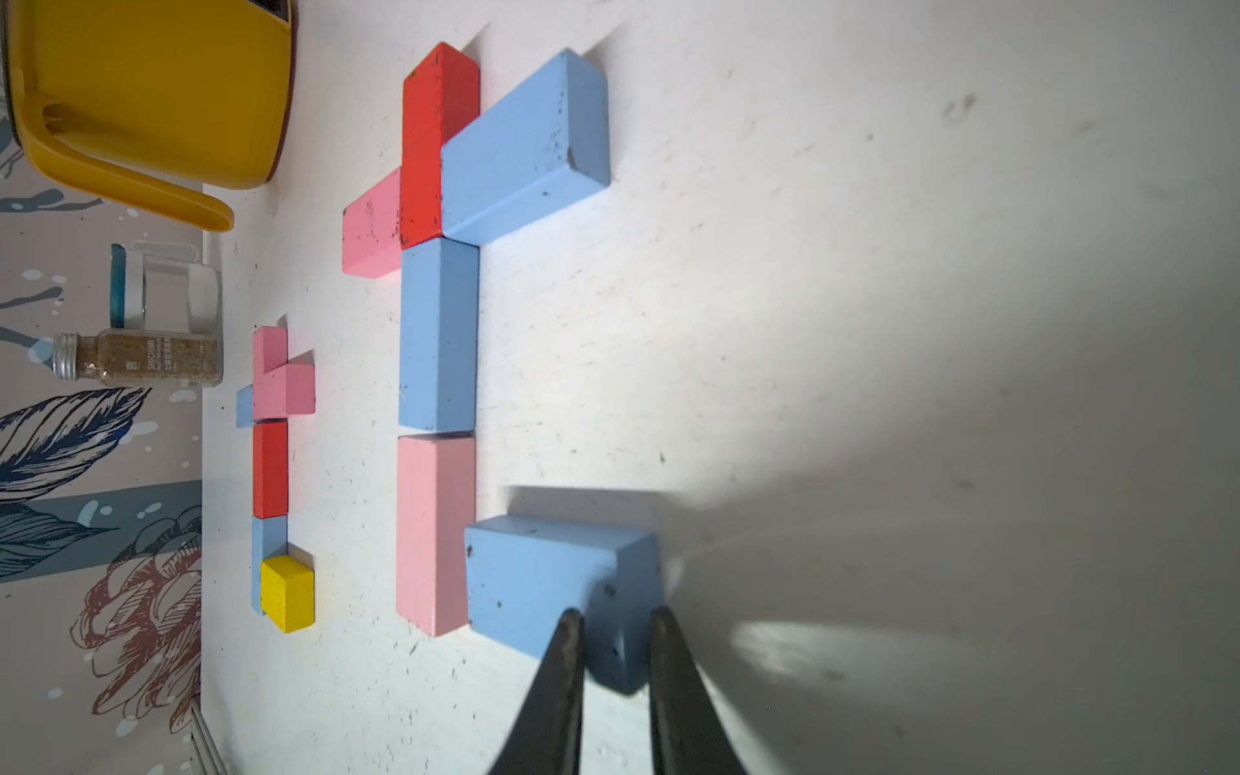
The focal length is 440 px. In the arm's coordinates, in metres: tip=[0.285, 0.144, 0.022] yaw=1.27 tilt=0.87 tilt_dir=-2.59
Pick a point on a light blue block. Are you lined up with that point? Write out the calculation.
Light blue block: at (538, 584)
Going straight down, the gripper lands at: (619, 631)
Gap right in the image ≈ -0.022 m
Gap up in the image ≈ 0.005 m
Image right, in the arm's axes = (cos(yaw), sin(yaw)) = (cos(1.27), sin(1.27)) = (0.296, 0.955)
Image up, in the arm's axes = (-sin(yaw), cos(yaw)) = (-0.955, 0.296)
Move = gap right × image right + gap up × image up = -0.022 × (0.296, 0.955) + 0.005 × (-0.955, 0.296) = (-0.011, -0.020) m
Target = tip + move = (0.285, 0.144) + (-0.011, -0.020) = (0.274, 0.124) m
Length of the move = √((-0.011)² + (-0.020)²) = 0.023 m
Lined up (within 0.02 m)? 0.023 ≥ 0.02, so no
